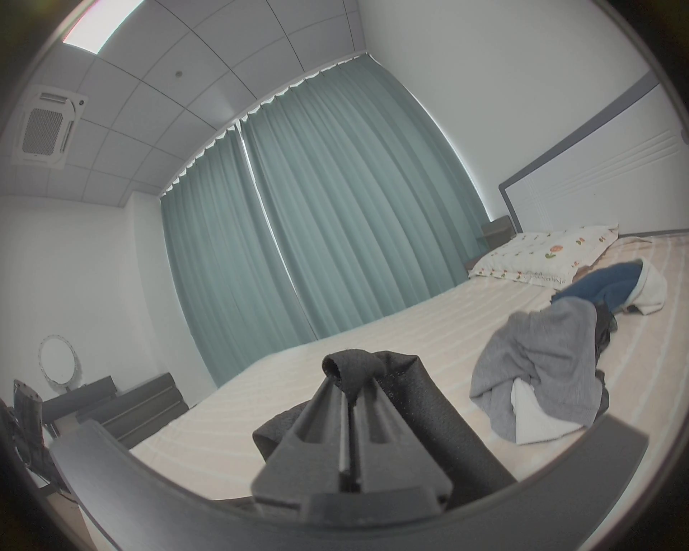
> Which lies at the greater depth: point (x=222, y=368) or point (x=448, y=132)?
point (x=222, y=368)
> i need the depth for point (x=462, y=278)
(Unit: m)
1.32 metres
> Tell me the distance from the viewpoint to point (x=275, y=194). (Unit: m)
1.53 metres
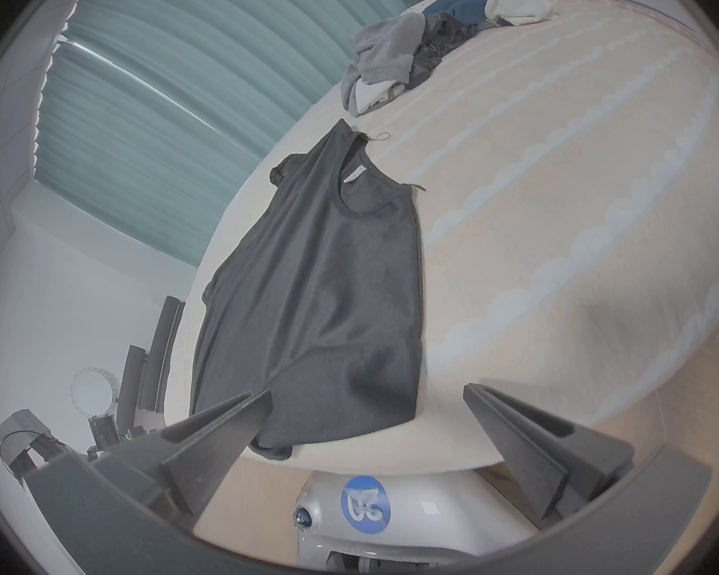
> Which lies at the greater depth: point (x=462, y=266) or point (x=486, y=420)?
point (x=462, y=266)
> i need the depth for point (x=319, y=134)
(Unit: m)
0.48 metres
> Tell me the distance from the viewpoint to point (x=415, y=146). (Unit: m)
0.20 metres
